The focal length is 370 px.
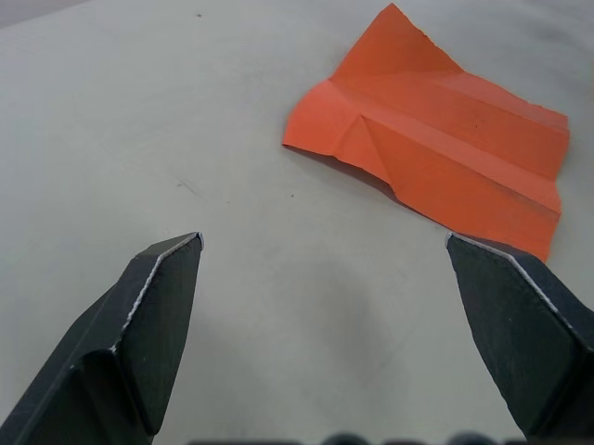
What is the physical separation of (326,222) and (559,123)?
16.6 centimetres

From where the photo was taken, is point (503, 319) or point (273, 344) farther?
point (273, 344)

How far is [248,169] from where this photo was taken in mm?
179

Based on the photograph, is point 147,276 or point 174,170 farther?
point 174,170

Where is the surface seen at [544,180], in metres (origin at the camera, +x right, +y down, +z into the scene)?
(0.132, -0.022, 0.194)

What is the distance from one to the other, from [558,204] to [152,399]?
19.6 cm

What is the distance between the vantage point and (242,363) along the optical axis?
124 mm

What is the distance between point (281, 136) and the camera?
0.636ft

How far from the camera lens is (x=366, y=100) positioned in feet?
0.676

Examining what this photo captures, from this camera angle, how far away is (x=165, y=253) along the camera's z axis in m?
0.075

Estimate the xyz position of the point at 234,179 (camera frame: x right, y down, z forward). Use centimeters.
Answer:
(-3.0, -2.0, 17.4)

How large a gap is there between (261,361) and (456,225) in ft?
0.354

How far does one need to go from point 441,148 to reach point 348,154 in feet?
0.170

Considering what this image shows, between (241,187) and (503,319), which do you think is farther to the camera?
(241,187)

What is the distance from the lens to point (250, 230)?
15.9 cm

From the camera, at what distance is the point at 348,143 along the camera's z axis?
0.178m

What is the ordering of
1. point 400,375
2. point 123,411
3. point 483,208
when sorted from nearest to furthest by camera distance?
1. point 123,411
2. point 400,375
3. point 483,208

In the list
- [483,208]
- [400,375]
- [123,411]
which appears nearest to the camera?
[123,411]

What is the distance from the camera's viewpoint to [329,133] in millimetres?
181

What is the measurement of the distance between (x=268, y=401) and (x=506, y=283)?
0.083 metres

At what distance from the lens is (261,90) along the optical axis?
21.3 cm

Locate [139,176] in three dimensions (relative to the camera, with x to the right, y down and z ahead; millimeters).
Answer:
(-72, -21, 167)
